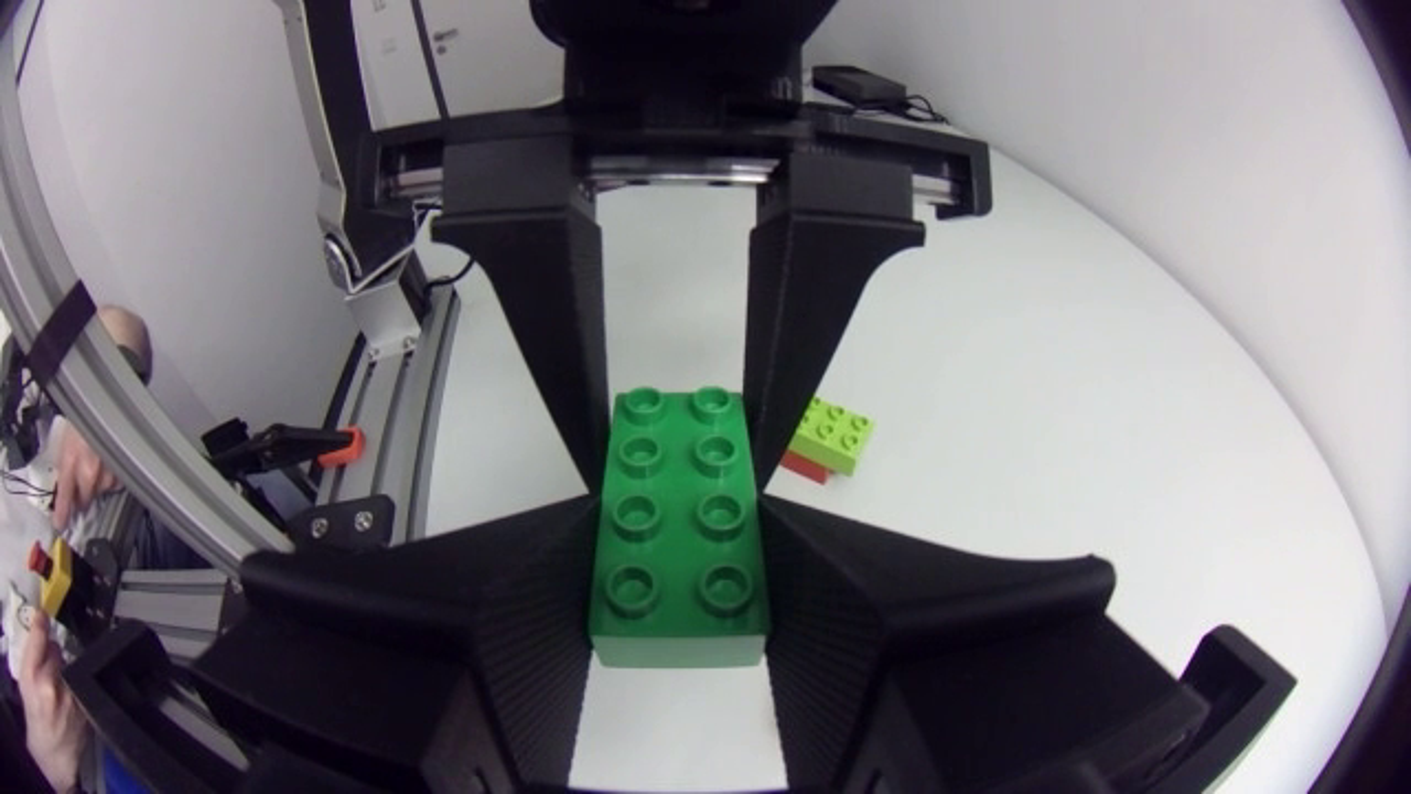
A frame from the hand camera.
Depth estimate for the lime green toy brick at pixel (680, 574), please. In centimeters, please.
about 9.0 cm
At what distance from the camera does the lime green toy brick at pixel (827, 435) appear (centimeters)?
about 27.6 cm
